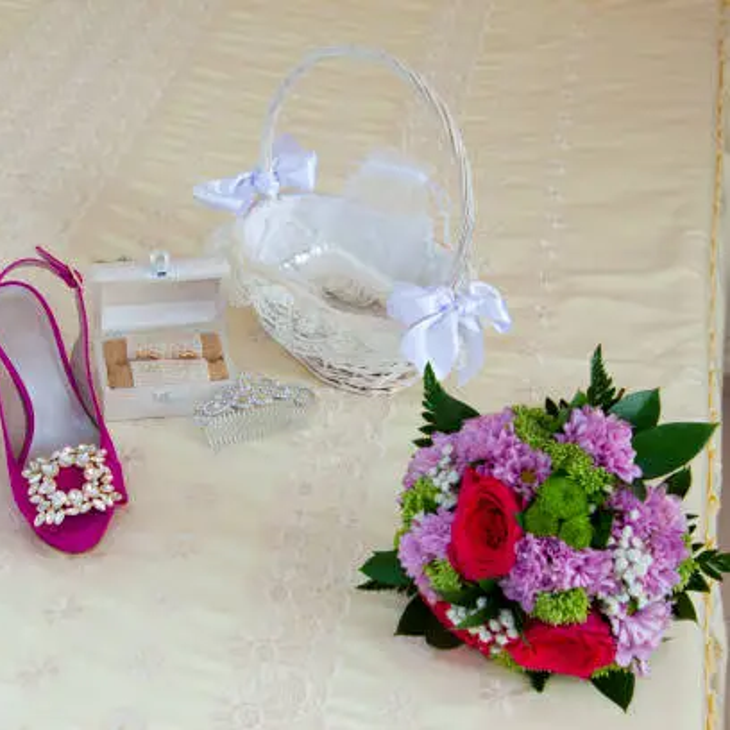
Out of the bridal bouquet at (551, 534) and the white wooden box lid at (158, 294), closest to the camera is the bridal bouquet.
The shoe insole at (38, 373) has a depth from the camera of one hundred thirty-nine centimetres.
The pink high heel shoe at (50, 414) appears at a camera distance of one hundred thirty-eight centimetres.
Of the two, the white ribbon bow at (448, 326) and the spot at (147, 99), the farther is the spot at (147, 99).
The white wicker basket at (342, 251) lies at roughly one hundred forty-seven centimetres from the camera.
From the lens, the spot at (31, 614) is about one hundred twenty-five centimetres away.
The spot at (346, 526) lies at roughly one hundred thirty-one centimetres from the camera.
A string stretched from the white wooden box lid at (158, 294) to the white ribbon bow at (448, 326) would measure twenty-seven centimetres.
